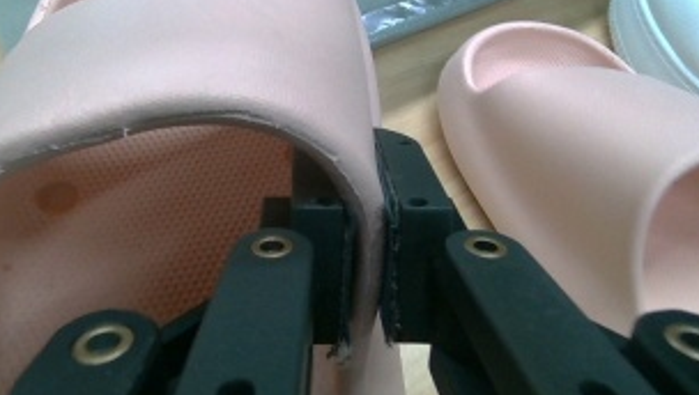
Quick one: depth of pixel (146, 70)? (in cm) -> 8.2 centimeters
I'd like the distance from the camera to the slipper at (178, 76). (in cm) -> 8.0 centimeters
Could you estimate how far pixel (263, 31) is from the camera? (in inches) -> 3.7 inches
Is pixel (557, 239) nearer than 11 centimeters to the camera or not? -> no
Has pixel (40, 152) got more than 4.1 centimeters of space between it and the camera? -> yes
